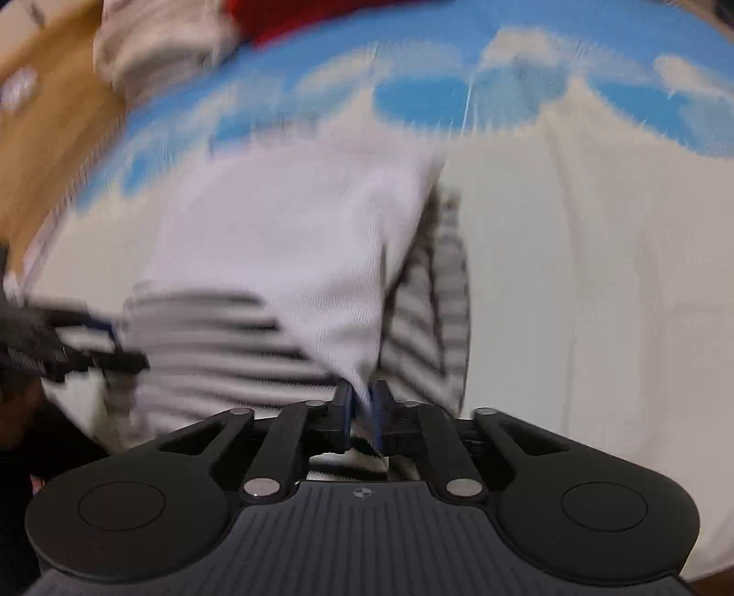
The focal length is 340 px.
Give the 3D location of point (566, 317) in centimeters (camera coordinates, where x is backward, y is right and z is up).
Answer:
(-19.8, 13.2, -0.6)

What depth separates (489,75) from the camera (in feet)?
1.140

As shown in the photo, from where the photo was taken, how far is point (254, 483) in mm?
56

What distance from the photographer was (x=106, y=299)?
1.262ft

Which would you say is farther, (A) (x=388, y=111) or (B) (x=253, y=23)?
(B) (x=253, y=23)

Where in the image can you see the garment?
(284, 237)

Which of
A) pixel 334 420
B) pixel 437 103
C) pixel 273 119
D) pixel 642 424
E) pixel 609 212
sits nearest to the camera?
pixel 334 420

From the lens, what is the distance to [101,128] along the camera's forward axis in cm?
84.6

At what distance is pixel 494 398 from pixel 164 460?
18.2cm

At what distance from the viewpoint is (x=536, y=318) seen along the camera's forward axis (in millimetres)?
205

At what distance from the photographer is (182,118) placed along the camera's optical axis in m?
0.614

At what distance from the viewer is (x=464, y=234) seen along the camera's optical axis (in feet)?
0.808

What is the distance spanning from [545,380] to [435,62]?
0.456m

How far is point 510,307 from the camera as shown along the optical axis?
21.4 centimetres

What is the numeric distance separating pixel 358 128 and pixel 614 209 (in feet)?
0.943

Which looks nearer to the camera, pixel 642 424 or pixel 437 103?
pixel 642 424

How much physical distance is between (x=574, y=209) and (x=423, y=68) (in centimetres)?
32.5

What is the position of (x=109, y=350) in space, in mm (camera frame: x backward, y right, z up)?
(-184, -172, -28)

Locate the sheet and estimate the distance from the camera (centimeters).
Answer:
(597, 275), 20.1 centimeters
